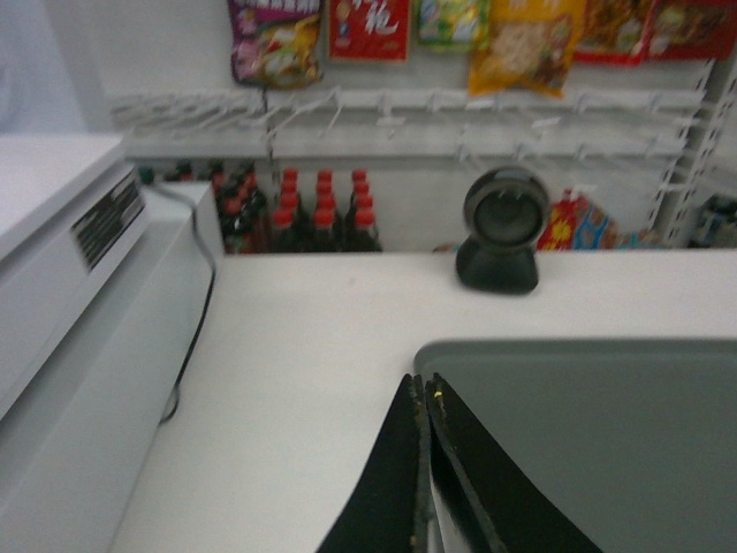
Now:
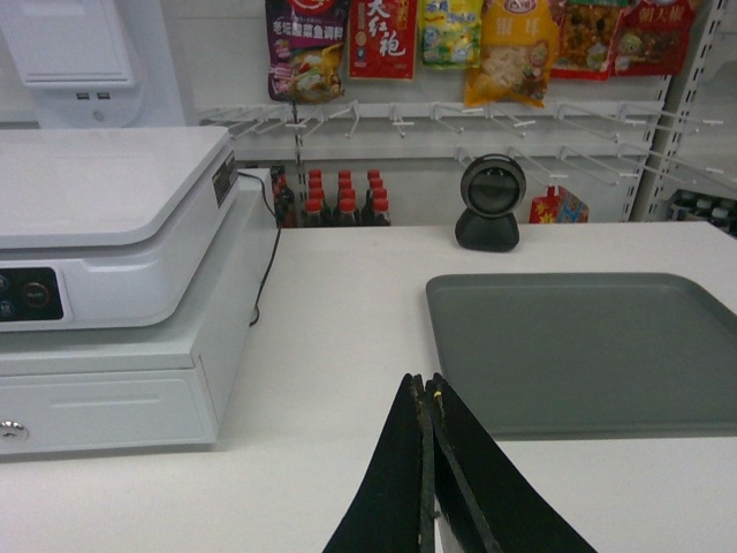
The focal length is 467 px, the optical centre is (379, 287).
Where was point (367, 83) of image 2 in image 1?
[352, 66]
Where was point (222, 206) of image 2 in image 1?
[105, 260]
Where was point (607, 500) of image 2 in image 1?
out of view
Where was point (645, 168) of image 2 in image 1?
[675, 170]
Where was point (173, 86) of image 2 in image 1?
[59, 73]
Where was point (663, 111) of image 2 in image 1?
[702, 103]
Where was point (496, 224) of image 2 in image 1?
[510, 259]
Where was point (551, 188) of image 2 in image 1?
[566, 192]
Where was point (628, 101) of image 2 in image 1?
[661, 91]
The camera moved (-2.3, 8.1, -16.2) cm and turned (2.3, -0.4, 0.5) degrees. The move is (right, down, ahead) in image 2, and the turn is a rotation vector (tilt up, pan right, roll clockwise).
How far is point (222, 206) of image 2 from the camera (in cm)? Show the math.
Match in image 1: (105, 260)
Lens distortion: small
Without the rotation = (105, 260) rotated by (-2.3, 0.4, -0.5) degrees = (110, 281)
Shift in x = 110 - 222 = -112 px
Pixels from centre = 110 - 379 = -269 px
Depth = (focal length * move right - pixels from centre * move ahead) / shift = (467 * (-2.3) - (-269) * (-16.2)) / (-112) = (-1074.1 - 4357.8) / (-112) = -5431.9 / (-112) = 48.5 cm
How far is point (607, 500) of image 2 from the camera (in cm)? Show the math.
Match in image 1: out of view, so can't triangulate
Depth: about 34.9 cm
